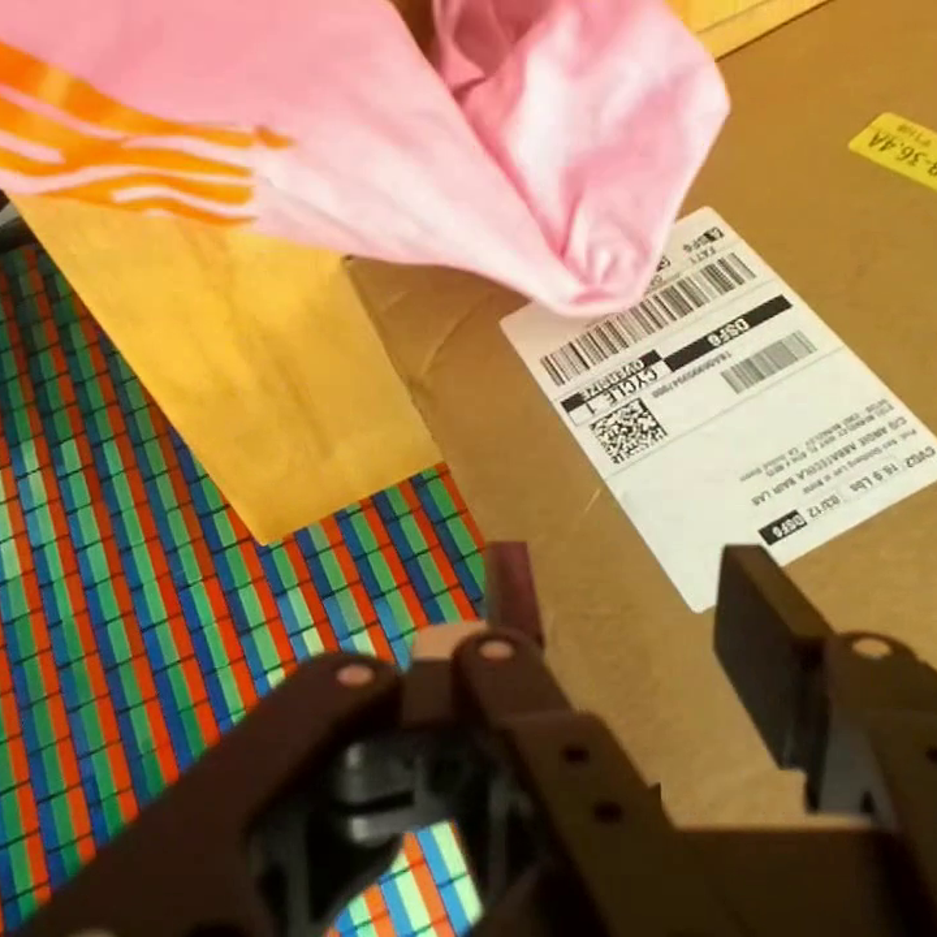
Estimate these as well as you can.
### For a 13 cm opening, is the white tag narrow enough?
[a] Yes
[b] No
[a] Yes

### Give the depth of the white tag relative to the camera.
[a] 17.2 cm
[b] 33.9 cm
[b] 33.9 cm

